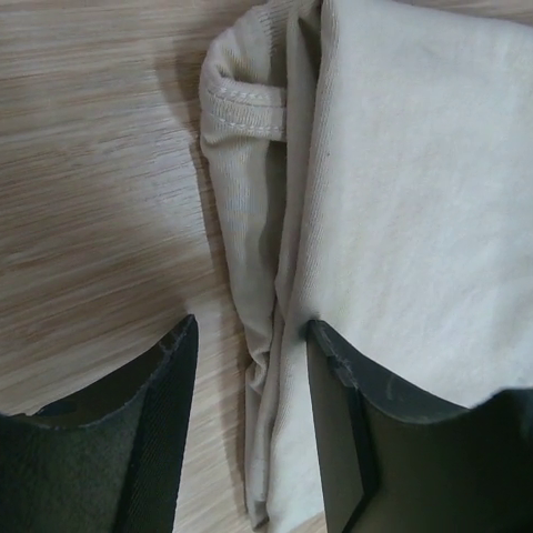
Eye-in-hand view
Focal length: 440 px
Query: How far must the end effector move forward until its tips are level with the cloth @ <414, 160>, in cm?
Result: 5.1 centimetres
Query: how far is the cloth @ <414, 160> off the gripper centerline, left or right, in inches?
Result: right 2.3 inches
